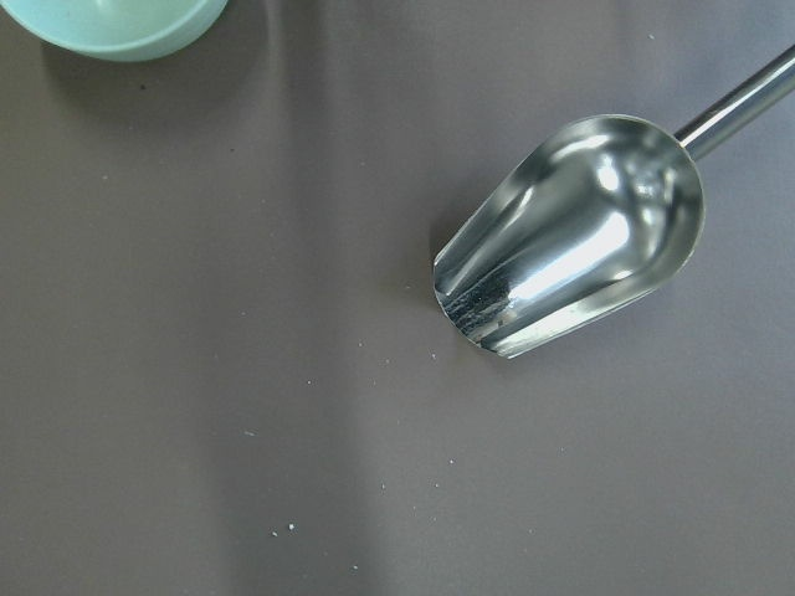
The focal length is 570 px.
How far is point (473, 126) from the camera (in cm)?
33.5
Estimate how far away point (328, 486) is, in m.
0.339
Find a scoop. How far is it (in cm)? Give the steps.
Position in the image: (572, 237)
Edges: (575, 121), (682, 264)
Size in the image = sqrt((682 - 575)^2 + (264 - 121)^2) = 179 px
Real size: about 9.3 cm
Depth = focal length * real size / size in the image = 570 * 9.3 / 179 = 29.6 cm
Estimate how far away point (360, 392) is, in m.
0.338
